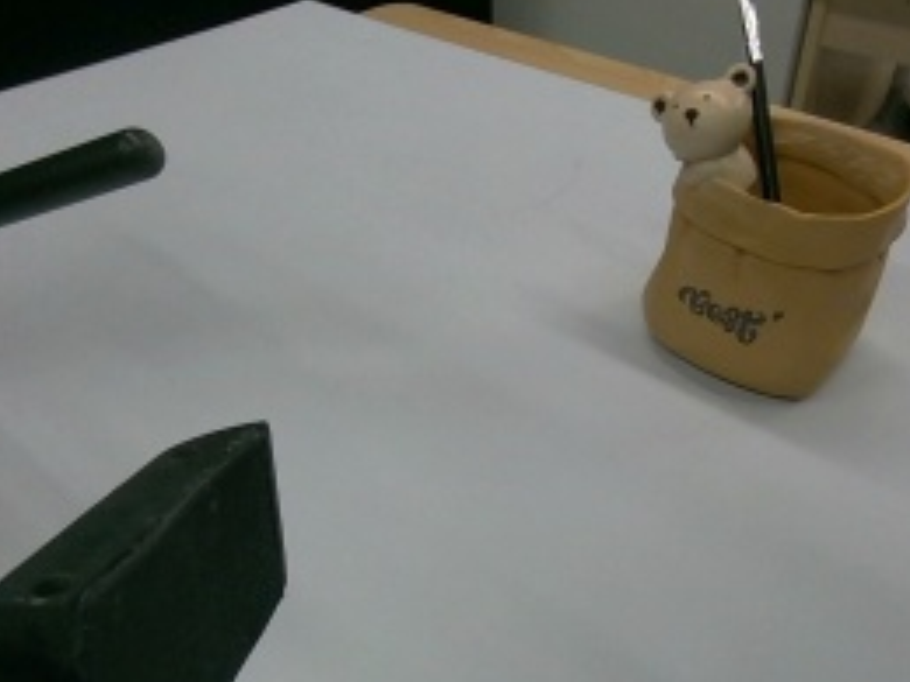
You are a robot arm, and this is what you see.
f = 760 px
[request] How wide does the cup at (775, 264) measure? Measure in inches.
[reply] about 2.9in
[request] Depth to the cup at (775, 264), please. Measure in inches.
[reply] about 9.6in
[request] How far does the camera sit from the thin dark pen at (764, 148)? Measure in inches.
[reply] about 10.7in
